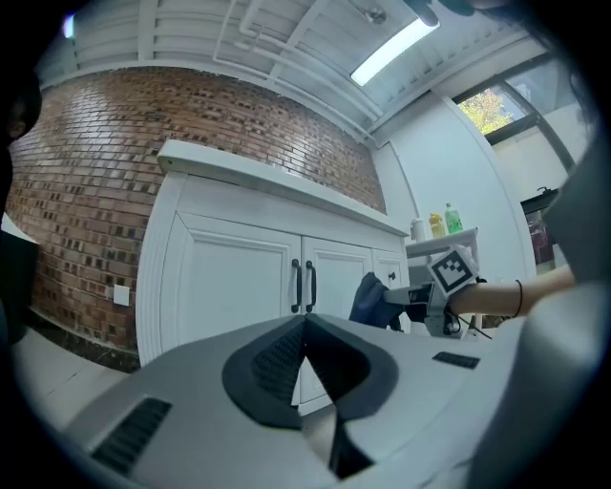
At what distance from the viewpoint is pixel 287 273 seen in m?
0.337

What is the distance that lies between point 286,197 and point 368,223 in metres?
0.338

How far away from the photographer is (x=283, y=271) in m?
0.332

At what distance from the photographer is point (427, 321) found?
19.6cm

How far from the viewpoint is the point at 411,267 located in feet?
4.428

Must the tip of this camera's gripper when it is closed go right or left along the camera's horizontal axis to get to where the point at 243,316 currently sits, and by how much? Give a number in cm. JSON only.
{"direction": "left", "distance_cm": 13.2}

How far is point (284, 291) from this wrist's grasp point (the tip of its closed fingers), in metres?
0.228

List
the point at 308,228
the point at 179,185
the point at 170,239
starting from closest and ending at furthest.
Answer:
the point at 170,239 < the point at 179,185 < the point at 308,228

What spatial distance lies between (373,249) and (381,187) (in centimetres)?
178.7

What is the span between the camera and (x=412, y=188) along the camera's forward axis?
150.2 centimetres

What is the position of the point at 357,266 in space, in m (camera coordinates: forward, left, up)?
(0.462, -0.179, -0.084)

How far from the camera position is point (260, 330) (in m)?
0.079

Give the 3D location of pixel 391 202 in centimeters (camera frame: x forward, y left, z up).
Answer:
(172.9, -117.9, 52.2)

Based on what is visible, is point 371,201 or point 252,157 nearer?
point 252,157

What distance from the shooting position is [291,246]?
0.356 metres

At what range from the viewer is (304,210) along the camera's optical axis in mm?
400

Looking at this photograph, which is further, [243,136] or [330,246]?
[243,136]

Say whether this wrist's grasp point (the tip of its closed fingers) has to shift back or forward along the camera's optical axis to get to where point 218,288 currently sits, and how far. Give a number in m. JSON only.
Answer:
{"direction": "forward", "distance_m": 0.143}

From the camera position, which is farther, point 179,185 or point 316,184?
point 316,184

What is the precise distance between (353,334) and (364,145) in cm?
268.8

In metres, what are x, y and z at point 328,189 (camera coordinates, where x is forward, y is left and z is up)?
(0.418, -0.075, 0.158)

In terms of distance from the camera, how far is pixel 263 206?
33.9 centimetres

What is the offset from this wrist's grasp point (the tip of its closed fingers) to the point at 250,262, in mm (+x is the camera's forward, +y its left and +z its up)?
(189, 123, 9)

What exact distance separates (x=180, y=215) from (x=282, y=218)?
22.8 cm

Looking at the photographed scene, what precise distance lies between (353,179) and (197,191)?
1607 millimetres

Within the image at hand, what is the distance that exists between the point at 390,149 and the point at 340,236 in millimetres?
2238

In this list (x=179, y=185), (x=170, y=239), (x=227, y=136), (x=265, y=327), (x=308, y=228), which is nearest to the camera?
(x=265, y=327)
